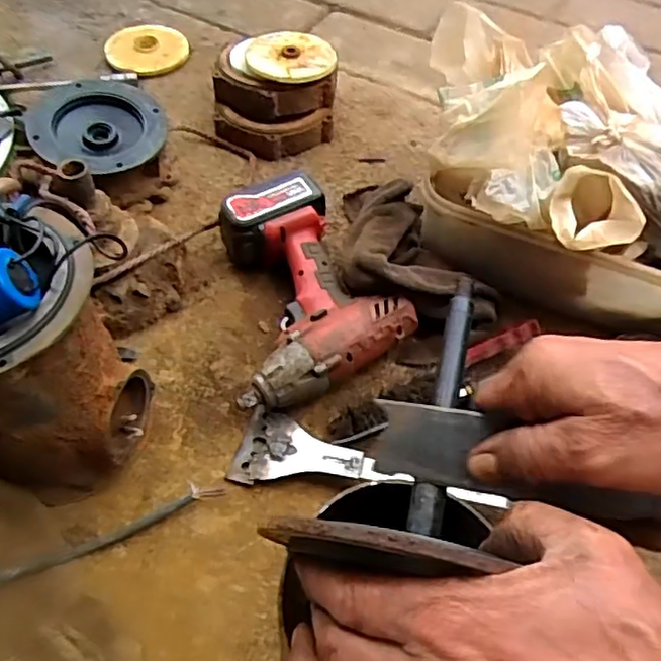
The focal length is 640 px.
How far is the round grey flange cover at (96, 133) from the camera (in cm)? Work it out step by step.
Edges: (23, 125), (168, 125)
Physical size ≈ 15.8 cm
Size in the image = 168 − 23 = 145 px
Distance from the camera = focal length × physical size ÷ size in the image = 640 × 15.8 ÷ 145 = 69.7 cm
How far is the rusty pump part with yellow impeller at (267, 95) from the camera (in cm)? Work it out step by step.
Edges: (274, 31), (274, 160)
Physical size ≈ 15.4 cm
Size in the image = 160 − 31 = 129 px
Distance from the camera = focal length × physical size ÷ size in the image = 640 × 15.4 ÷ 129 = 76.4 cm
